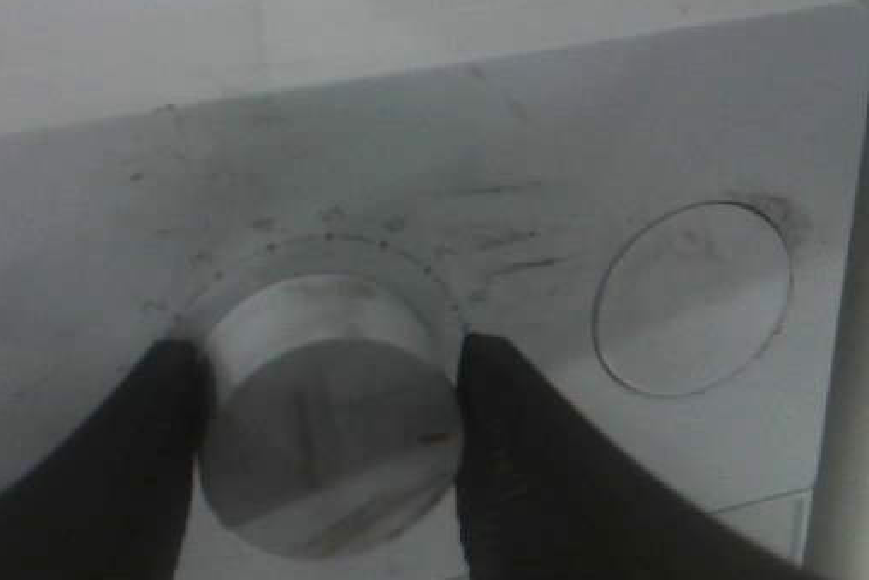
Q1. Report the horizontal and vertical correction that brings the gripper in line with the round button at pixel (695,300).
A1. Right by 0.061 m, up by 0.004 m.

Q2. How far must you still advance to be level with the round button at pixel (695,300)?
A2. Approx. 0.021 m.

